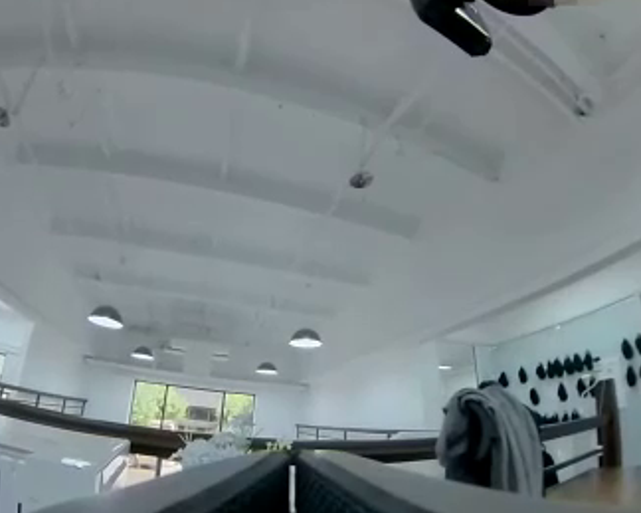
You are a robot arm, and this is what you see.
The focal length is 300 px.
the spot at (281, 133) depth (from camera)	2.91 m
the spot at (434, 74) depth (from camera)	2.22 m
the spot at (270, 313) depth (from camera)	5.56 m
the spot at (95, 373) depth (from camera)	4.96 m
the spot at (539, 129) depth (from camera)	2.55 m
the spot at (400, 206) depth (from camera)	3.80 m
lens-to-spot at (382, 28) distance	1.99 m
estimated 3D distance, the spot at (382, 28) to the spot at (95, 373)	7.30 m
